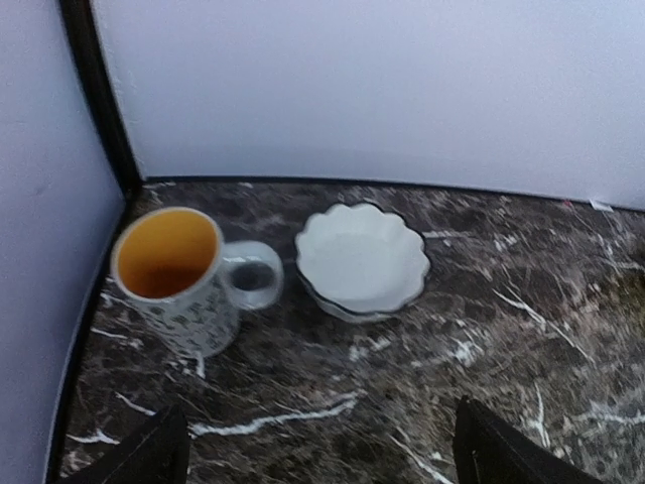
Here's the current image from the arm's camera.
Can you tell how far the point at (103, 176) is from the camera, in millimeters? About 427 mm.
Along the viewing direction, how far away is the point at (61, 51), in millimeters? About 289 mm.
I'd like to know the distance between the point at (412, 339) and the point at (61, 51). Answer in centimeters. About 51.4 cm.
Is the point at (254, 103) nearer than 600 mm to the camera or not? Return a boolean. True
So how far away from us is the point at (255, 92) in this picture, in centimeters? About 40.1 cm.
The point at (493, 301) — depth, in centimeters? About 36.3 cm.
